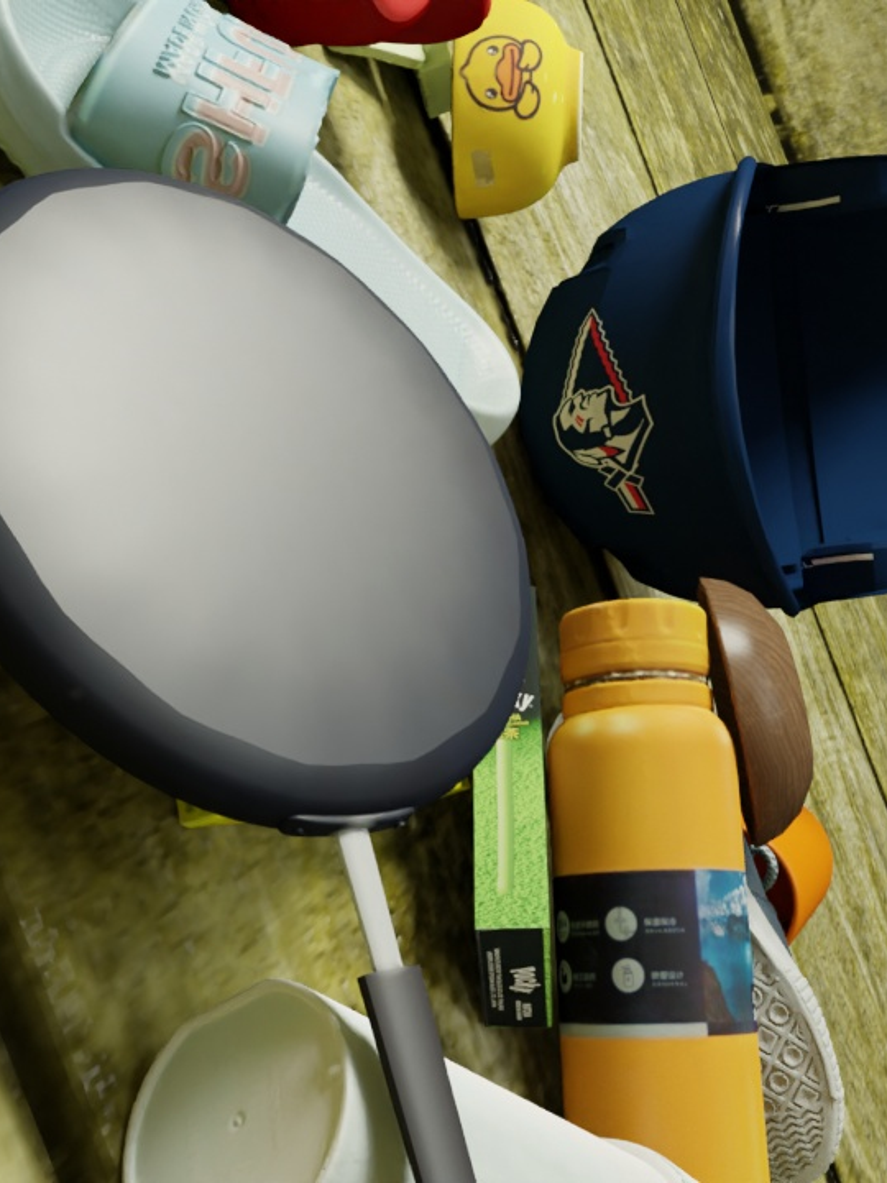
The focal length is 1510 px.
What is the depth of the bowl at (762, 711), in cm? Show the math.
Edges: (720, 579), (781, 835)
Actual size: about 11.2 cm
Apparent size = sqrt((781 - 720)^2 + (835 - 579)^2) = 263 px
Depth = focal length * actual size / apparent size = 1510 * 11.2 / 263 = 64.3 cm
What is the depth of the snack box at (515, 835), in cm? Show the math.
Edges: (534, 588), (550, 1026)
Actual size: about 16.8 cm
Apparent size = sqrt((550 - 534)^2 + (1026 - 588)^2) = 438 px
Depth = focal length * actual size / apparent size = 1510 * 16.8 / 438 = 57.9 cm
